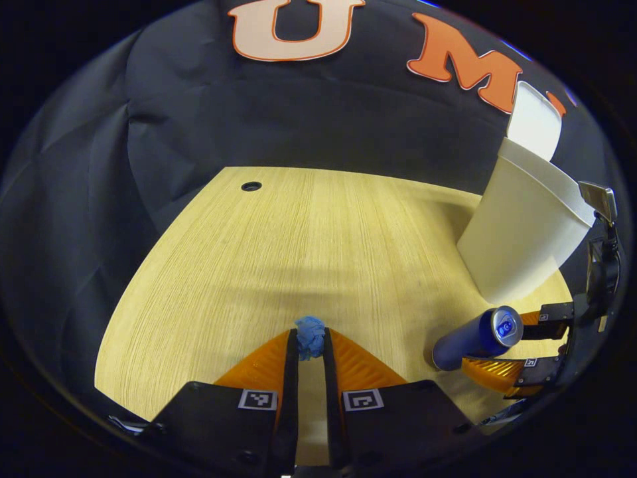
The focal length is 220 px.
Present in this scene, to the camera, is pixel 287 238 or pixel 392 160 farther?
pixel 392 160

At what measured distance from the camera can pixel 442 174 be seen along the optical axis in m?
0.529

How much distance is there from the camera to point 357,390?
70 millimetres

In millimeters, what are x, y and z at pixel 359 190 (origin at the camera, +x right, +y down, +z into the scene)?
(99, -131, 492)

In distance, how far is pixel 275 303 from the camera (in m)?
0.250

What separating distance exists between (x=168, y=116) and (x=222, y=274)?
479 millimetres

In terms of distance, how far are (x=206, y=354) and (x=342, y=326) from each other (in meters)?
0.165

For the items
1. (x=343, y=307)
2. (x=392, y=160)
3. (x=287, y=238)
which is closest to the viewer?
(x=343, y=307)

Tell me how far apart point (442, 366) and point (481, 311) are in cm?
14.9

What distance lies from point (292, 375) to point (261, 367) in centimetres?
1.6

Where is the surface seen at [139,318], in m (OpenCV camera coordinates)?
(-0.249, 0.125, 0.198)

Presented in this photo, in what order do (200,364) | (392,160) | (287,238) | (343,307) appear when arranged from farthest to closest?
1. (392,160)
2. (287,238)
3. (343,307)
4. (200,364)

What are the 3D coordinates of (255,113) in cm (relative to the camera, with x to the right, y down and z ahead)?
(-14.8, -34.7, 41.4)

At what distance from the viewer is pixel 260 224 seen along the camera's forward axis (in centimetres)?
37.1

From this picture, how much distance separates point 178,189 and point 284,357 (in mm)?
615

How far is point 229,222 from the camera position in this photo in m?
0.370

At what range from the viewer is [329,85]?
357 millimetres

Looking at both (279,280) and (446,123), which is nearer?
(279,280)

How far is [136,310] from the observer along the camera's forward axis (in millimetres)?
206

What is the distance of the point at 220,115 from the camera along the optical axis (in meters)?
0.405

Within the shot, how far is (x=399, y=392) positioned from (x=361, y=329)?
179 millimetres

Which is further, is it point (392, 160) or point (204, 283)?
point (392, 160)

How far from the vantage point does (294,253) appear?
0.320m
